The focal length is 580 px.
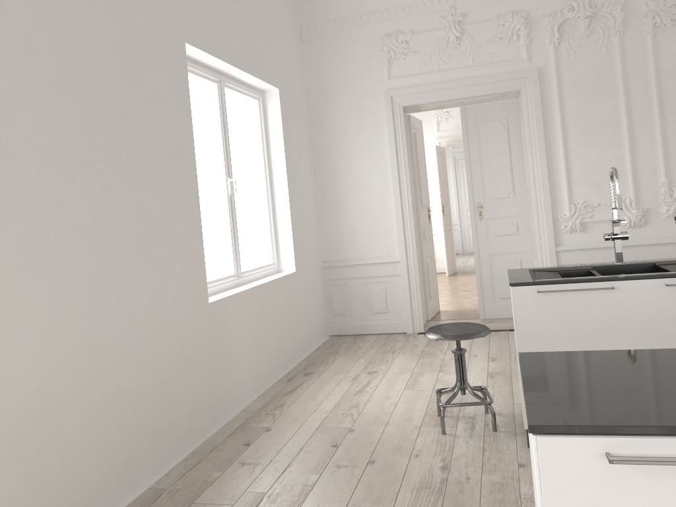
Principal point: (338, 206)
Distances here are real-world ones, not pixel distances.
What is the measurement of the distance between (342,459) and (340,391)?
3.98ft

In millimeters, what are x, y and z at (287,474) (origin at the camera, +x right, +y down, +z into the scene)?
(-266, 1410, 3077)

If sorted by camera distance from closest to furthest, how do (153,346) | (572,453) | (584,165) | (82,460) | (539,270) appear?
(572,453), (82,460), (153,346), (539,270), (584,165)

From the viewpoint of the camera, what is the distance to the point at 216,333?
13.1 ft

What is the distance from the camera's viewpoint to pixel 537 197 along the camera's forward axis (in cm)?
585

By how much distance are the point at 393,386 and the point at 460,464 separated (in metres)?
1.43

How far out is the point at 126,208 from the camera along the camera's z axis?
3156 millimetres

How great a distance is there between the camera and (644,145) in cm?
560

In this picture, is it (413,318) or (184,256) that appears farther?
(413,318)

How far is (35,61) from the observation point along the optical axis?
8.59 feet

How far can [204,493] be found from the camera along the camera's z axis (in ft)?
9.66

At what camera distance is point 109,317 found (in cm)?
294

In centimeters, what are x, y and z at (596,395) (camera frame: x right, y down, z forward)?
(58, 42, 130)

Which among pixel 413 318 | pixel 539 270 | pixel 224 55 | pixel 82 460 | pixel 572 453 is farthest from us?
pixel 413 318

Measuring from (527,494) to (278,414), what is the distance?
6.21 feet

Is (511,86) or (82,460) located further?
(511,86)

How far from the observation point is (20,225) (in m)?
2.45

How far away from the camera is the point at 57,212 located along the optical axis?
266cm

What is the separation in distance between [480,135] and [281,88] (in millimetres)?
2346

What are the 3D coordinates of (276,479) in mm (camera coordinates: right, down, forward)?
(-317, 1414, 3026)

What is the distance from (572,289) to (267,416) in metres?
2.21

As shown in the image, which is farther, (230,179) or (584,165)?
(584,165)

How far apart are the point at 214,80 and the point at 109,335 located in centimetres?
245
